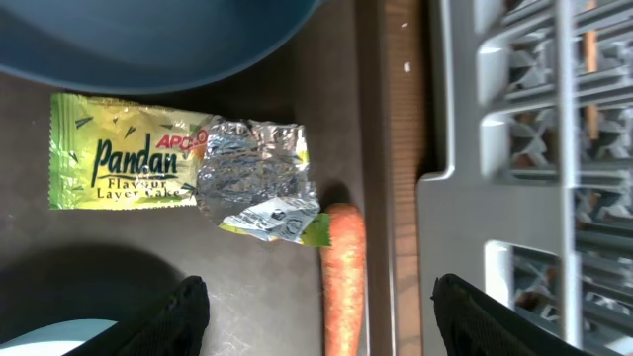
[request] Estimate how far from the lens pixel column 442, row 262 is. Give it in centimeters.
[reply] 21.3 cm
[request] Please tell me the depth of pixel column 52, row 76 as seen from the camera. Give it in centimeters.
[reply] 11.9 cm
[request] How far away does pixel column 155, row 190 sit from the point where this was shot in centimeters?
[reply] 16.5 cm
[request] Given pixel column 84, row 20 and pixel column 451, row 126, return the one closer to the camera.
[reply] Pixel column 84, row 20
